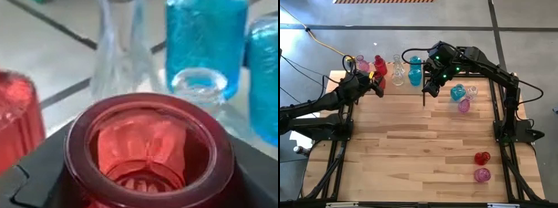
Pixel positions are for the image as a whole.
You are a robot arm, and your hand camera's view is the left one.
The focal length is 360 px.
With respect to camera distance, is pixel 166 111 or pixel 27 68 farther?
pixel 27 68

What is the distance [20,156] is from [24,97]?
0.027 m

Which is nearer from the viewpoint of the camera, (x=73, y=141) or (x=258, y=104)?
(x=73, y=141)

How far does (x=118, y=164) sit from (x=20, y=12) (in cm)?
326.6

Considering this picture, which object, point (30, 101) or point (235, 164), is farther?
point (30, 101)

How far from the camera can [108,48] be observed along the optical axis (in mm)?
207

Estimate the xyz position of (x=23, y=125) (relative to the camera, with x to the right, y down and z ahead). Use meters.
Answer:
(-0.052, 0.010, 0.160)

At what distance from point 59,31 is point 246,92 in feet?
8.491

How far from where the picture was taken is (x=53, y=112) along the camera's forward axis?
1.918 metres

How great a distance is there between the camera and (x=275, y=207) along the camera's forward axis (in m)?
0.065

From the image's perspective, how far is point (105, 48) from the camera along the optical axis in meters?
0.208

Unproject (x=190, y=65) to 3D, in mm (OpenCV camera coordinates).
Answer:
(38, -30, 276)

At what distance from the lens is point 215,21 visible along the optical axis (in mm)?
258

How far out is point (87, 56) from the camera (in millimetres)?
2386

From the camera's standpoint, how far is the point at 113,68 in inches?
8.34

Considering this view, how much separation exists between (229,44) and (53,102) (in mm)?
1803

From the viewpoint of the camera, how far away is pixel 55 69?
2.281 meters
